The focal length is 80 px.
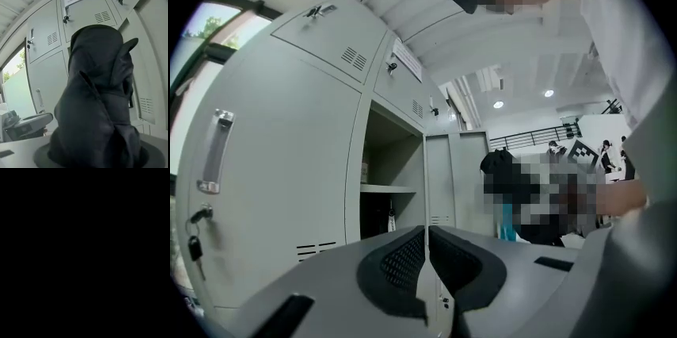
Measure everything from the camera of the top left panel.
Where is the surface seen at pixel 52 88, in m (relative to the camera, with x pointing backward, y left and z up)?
(-0.434, 0.172, -0.023)

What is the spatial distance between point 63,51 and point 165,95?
1.496 feet

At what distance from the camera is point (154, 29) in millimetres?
143

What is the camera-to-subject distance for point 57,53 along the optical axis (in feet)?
1.370

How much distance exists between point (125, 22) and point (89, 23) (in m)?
0.181

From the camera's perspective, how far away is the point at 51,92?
17.18 inches

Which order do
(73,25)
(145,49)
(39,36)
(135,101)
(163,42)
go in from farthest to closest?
(39,36)
(73,25)
(135,101)
(145,49)
(163,42)

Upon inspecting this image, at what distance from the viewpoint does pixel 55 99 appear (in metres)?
0.430

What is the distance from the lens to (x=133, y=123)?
1.023ft

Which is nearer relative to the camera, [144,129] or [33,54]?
[144,129]

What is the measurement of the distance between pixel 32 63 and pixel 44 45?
13.8 centimetres

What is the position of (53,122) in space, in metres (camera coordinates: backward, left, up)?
(-0.441, 0.181, -0.221)

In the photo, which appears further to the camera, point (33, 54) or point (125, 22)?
point (33, 54)

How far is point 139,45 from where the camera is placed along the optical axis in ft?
0.707

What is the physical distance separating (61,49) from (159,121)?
1.723ft

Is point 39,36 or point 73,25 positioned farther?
point 39,36

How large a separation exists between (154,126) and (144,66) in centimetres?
22.4

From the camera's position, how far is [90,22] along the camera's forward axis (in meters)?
0.354

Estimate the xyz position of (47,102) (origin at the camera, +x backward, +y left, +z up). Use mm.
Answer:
(-451, 212, -106)

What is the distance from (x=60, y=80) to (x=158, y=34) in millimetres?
431

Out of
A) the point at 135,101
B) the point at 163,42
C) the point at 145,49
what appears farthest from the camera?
the point at 135,101

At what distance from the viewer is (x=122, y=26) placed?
10.42 inches

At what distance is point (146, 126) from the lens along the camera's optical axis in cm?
27.7
